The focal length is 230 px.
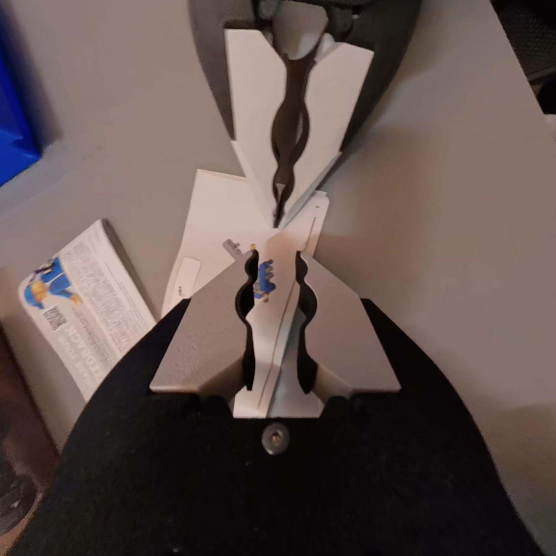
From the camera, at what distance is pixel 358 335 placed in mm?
80

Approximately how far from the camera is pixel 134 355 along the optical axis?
7.2 cm

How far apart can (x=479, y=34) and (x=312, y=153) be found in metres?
0.14

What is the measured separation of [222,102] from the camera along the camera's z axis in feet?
0.36

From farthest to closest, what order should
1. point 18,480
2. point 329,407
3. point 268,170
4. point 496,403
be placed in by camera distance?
point 18,480 → point 496,403 → point 268,170 → point 329,407

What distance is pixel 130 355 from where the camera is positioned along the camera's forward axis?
0.07 metres

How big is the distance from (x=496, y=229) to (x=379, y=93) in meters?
0.12

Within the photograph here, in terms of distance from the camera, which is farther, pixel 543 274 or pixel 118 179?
pixel 118 179

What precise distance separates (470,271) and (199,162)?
0.21 m

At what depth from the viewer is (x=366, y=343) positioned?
77mm

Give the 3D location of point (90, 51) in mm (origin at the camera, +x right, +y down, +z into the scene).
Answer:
(-163, -197, 203)

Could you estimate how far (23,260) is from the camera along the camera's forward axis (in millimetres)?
225

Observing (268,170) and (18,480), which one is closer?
(268,170)

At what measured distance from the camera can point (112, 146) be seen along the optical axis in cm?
20.2

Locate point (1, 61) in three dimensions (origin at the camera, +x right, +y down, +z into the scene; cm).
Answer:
(-24.9, -19.5, 21.0)

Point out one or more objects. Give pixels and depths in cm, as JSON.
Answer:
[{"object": "blue bin", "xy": [15, 105], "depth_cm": 20.5}, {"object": "open instruction booklet", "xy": [216, 228], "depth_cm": 18.4}]

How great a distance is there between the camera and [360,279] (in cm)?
16.8

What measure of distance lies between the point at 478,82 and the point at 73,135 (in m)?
0.32
